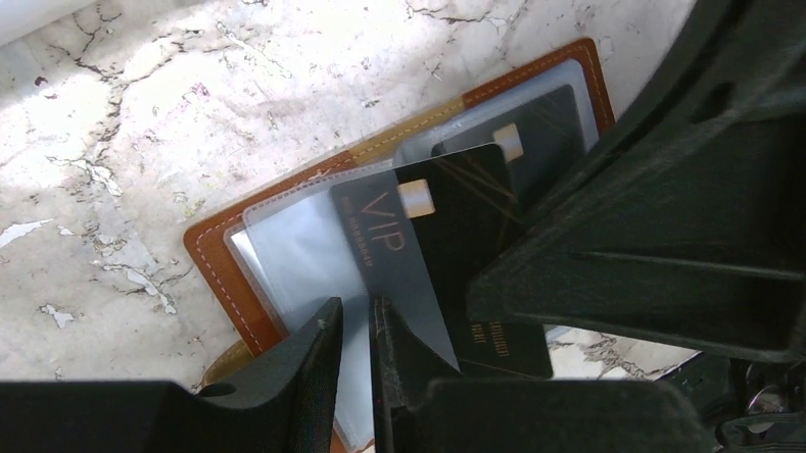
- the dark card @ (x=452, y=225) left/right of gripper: right
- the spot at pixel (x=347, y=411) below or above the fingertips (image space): below
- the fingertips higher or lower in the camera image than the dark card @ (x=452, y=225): lower
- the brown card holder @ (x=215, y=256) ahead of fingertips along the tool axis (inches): 0.2
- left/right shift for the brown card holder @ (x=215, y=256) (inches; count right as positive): -1.7
